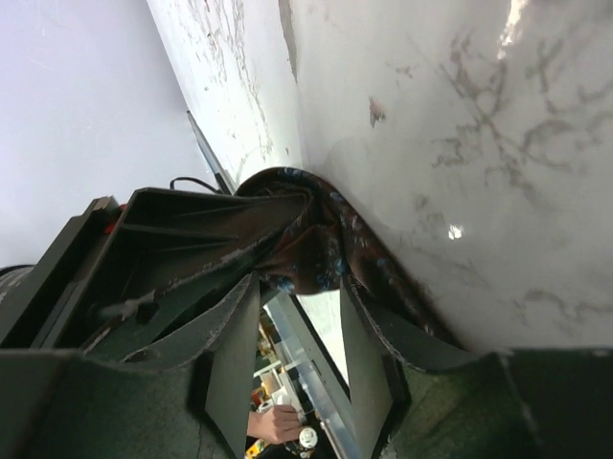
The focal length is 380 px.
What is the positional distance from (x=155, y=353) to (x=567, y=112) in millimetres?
83

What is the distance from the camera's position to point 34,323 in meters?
0.132

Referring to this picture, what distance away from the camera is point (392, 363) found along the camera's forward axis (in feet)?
0.217

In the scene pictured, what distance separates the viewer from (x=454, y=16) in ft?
0.214

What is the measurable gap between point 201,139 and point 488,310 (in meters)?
0.697

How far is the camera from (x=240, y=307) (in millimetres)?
107

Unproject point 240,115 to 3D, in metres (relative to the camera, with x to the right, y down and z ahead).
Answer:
(-0.047, -0.086, 0.277)

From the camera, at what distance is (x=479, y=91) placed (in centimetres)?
6.7

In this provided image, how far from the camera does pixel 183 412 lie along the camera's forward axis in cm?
5.6

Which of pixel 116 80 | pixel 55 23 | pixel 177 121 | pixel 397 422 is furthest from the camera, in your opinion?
pixel 177 121

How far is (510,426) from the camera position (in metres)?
0.033

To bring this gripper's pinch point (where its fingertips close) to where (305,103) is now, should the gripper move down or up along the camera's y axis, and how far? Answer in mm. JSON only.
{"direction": "up", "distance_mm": 71}

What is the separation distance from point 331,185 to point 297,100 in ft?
0.124

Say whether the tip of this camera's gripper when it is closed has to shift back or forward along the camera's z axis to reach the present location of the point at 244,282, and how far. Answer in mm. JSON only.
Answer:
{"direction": "back", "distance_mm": 18}

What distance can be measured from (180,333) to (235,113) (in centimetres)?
23.7

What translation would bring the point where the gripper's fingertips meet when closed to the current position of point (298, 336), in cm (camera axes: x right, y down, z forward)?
(-0.7, 12.3, 36.0)

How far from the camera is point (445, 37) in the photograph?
0.069m

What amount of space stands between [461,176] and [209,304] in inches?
4.36

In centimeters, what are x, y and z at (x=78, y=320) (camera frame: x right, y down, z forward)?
(-7.8, 3.1, 12.8)

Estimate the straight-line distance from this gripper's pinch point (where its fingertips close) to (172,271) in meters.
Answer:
0.053

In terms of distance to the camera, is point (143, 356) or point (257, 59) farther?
point (257, 59)

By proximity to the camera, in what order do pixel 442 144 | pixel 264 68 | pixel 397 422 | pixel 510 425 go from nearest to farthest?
1. pixel 510 425
2. pixel 397 422
3. pixel 442 144
4. pixel 264 68

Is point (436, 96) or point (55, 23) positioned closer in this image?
point (436, 96)

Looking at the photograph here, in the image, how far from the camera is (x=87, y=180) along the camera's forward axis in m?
0.786

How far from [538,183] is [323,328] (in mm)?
293

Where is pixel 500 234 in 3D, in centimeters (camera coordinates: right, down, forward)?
(4.1, 0.1, 7.8)
